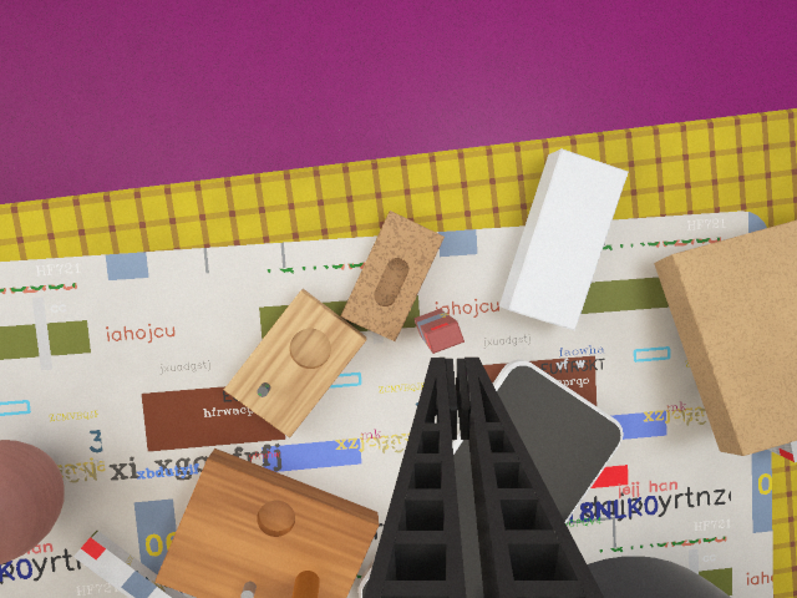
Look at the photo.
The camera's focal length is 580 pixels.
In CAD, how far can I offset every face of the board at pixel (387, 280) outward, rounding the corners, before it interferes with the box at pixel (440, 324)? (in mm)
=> Approx. 4mm
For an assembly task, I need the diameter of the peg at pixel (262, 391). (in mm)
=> Approx. 5mm
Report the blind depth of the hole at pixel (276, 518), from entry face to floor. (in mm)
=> Approx. 6mm
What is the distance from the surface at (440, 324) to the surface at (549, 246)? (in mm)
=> Approx. 73mm
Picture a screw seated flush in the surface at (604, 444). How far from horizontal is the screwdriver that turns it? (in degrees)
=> Approx. 90 degrees
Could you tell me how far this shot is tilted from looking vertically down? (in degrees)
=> Approx. 6 degrees
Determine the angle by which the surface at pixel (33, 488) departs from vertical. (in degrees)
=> Approx. 24 degrees
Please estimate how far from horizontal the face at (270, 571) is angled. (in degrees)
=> Approx. 0 degrees
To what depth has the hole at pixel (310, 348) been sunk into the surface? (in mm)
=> Approx. 5mm
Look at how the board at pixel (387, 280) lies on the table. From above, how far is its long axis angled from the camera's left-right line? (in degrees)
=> Approx. 65 degrees
